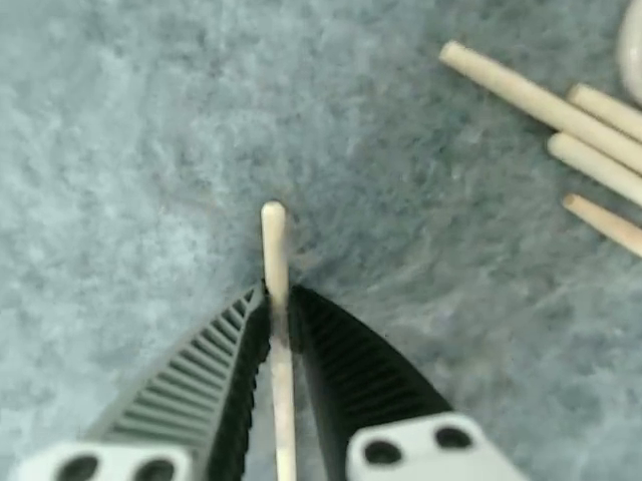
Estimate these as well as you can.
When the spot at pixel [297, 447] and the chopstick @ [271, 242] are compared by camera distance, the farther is the spot at pixel [297, 447].
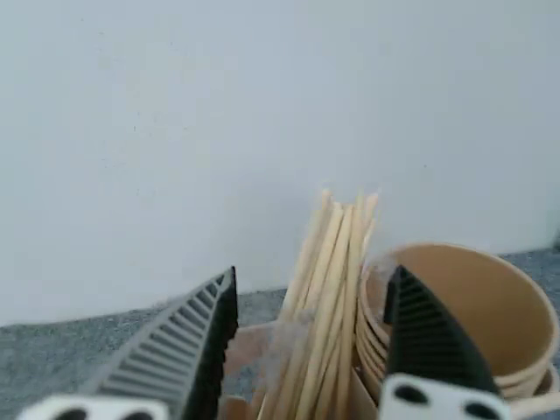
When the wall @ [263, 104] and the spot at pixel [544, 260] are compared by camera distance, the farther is the spot at pixel [544, 260].
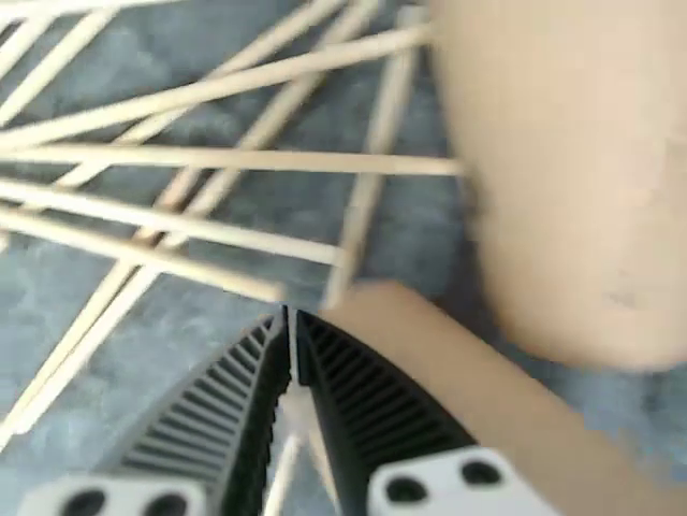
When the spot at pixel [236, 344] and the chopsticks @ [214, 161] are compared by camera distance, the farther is the chopsticks @ [214, 161].
